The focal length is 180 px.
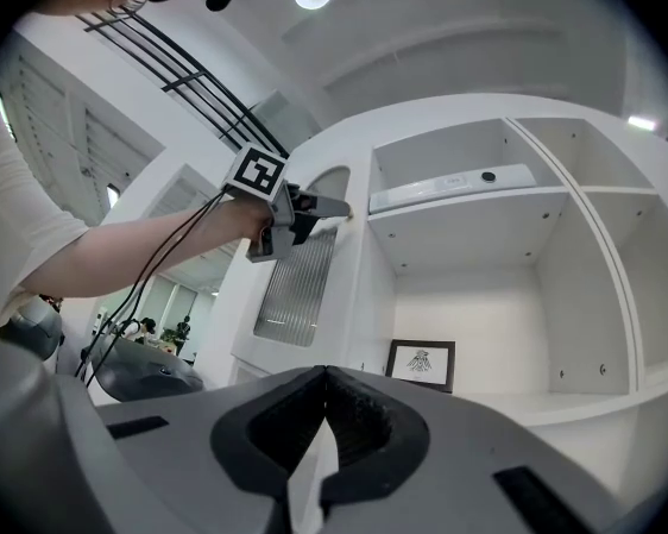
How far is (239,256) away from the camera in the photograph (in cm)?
135.7

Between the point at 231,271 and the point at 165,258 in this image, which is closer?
the point at 165,258

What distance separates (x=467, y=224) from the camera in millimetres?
296

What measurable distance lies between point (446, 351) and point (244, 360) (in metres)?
0.45

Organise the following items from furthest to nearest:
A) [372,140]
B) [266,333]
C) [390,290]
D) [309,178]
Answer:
[372,140]
[309,178]
[390,290]
[266,333]

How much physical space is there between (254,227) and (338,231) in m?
0.17

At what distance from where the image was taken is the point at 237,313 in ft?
3.06

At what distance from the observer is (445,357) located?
33.2 centimetres

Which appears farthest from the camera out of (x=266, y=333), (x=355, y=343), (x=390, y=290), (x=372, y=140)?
(x=372, y=140)

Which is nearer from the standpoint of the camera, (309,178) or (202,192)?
(309,178)

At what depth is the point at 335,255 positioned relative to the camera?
33.2 centimetres

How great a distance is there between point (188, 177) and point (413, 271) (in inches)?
72.93

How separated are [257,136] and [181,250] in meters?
2.61

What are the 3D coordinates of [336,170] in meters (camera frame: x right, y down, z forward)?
(0.010, -0.312, 0.544)

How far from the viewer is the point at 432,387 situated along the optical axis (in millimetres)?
306

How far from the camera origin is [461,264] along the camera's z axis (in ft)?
1.32

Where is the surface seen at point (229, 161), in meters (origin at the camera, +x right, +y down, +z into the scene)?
(-0.980, -1.020, 1.439)

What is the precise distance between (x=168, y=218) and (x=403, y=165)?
619 millimetres

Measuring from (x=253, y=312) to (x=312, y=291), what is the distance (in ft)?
0.57

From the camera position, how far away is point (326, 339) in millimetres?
255

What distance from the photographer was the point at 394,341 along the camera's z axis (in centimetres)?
42.2

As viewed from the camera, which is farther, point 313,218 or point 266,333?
point 266,333

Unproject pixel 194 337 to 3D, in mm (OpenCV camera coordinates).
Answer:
(-4720, 2314, 4857)
